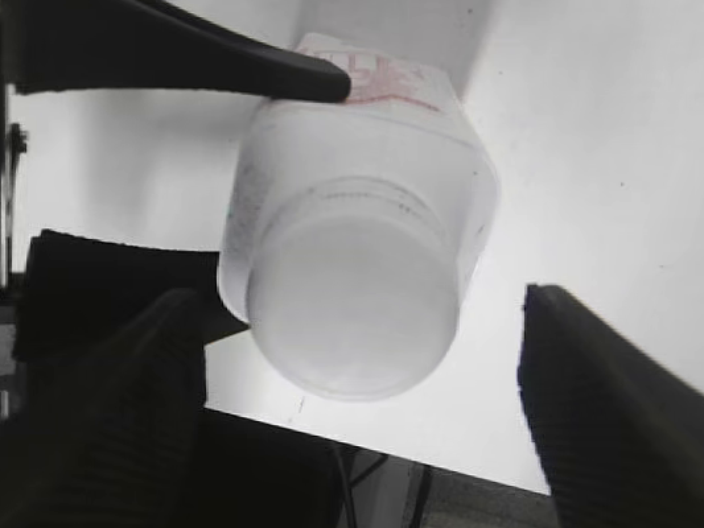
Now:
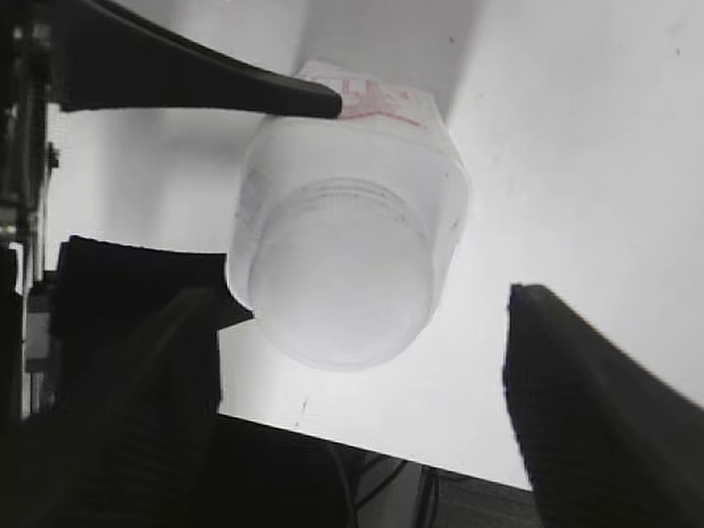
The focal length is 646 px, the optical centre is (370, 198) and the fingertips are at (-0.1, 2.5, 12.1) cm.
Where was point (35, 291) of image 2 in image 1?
out of view
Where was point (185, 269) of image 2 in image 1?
[170, 268]
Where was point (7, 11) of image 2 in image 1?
out of view
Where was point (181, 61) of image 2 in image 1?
[163, 31]
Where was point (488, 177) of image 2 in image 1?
[504, 165]
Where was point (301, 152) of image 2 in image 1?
[307, 145]
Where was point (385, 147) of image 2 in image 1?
[401, 142]
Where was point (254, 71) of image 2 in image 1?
[248, 45]
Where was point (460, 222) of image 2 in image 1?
[486, 227]
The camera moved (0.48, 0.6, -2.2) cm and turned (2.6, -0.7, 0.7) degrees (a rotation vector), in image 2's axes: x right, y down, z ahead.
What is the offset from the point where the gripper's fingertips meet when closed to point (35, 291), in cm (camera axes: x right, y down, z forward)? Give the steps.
In image 1: out of view, so can't triangulate
Estimated depth: about 16.7 cm
Right of the camera = (x - centre x) * depth / focal length = (35 - 370) * 16.7 / 646 = -8.7 cm
Down from the camera = (y - centre y) * depth / focal length = (291 - 198) * 16.7 / 646 = 2.4 cm
Offset = (right, down, depth) - fingertips = (-8.7, 2.4, 16.7) - (-0.1, 2.5, 12.1) = (-8.6, -0.1, 4.6) cm
If I closed now, would that point be between the fingertips? no
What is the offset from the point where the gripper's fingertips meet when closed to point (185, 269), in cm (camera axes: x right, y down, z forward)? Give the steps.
In image 1: (170, 268)
Lens distortion: small
Corrected for the turn = (170, 268) rotated by (-2.6, 0.7, -0.7) degrees = (178, 300)
Parallax in y = 300 - 269 = 31 px
Pixels from centre = 300 - 198 = 102 px
Depth = (focal length * move down - pixels from centre * move ahead) / parallax = (646 * 0.6 - 102 * (-2.2)) / 31 = (387.6 - (-224.4)) / 31 = 612 / 31 = 19.7 cm
Right of the camera = (x - centre x) * depth / focal length = (185 - 370) * 19.7 / 646 = -5.6 cm
Down from the camera = (y - centre y) * depth / focal length = (269 - 198) * 19.7 / 646 = 2.2 cm
Offset = (right, down, depth) - fingertips = (-5.6, 2.2, 19.7) - (-0.1, 2.5, 12.1) = (-5.5, -0.3, 7.6) cm
If I closed now, would that point be between the fingertips? no
